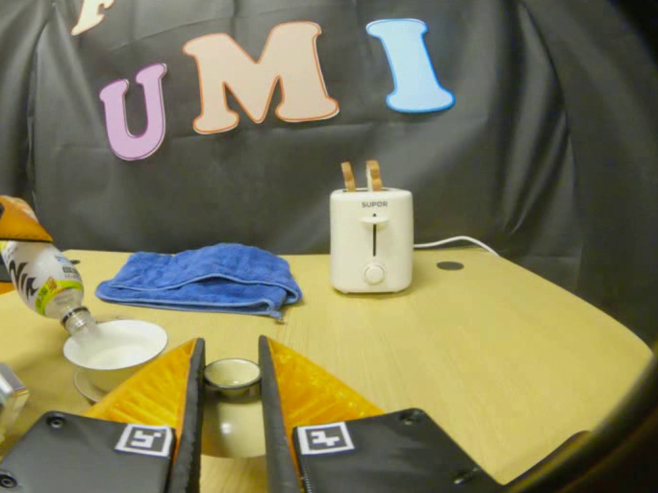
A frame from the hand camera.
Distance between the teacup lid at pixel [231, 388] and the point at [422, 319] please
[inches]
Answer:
12.6 in
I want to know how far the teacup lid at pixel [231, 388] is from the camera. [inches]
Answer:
4.3 in
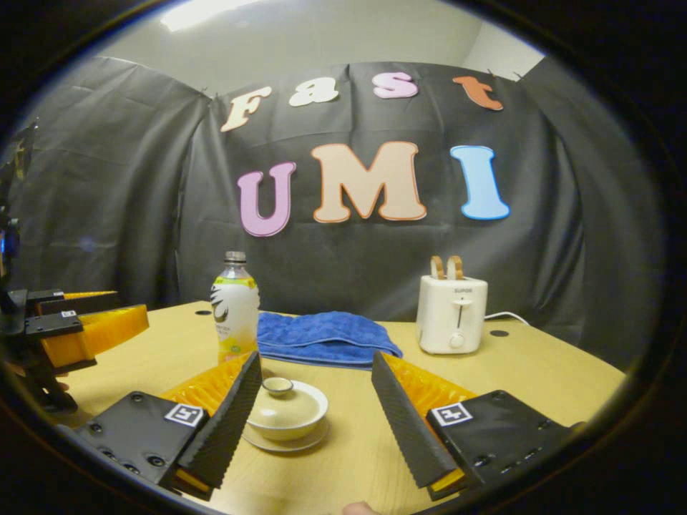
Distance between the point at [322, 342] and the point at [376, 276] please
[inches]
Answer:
14.9 in
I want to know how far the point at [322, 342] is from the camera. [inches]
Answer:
15.9 in
